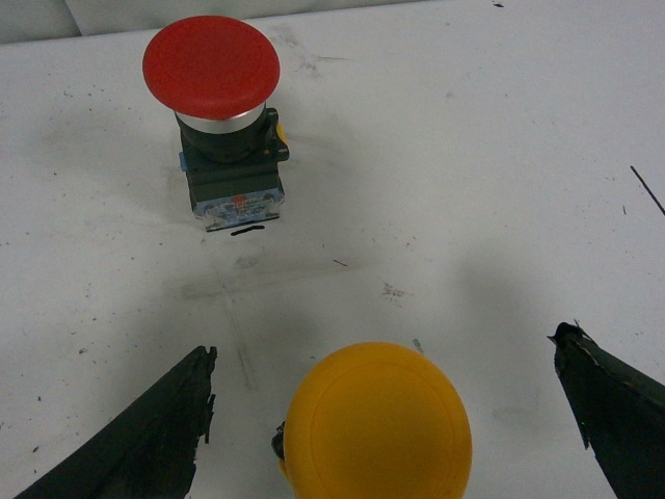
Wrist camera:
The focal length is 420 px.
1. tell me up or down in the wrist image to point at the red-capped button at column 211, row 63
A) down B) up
B)
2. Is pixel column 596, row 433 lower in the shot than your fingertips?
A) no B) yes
B)
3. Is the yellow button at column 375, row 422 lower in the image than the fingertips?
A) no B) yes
B)
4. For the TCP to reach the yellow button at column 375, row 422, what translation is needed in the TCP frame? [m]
0.00 metres right, 0.00 metres down and 0.02 metres back.
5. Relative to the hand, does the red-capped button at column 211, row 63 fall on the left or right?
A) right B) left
B)
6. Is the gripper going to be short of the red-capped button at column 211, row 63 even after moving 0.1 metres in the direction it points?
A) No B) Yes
A)
